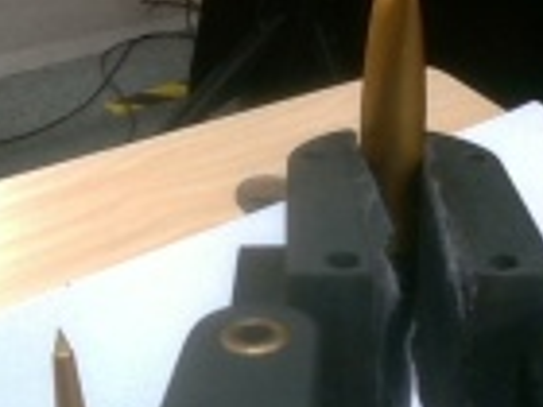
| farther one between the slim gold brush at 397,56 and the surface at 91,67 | The surface at 91,67 |
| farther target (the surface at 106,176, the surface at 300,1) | The surface at 300,1 |
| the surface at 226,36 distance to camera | 5.1 feet |
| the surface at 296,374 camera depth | 0.2 feet |
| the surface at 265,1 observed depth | 5.0 feet |
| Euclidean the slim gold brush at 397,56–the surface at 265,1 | 4.9 feet |
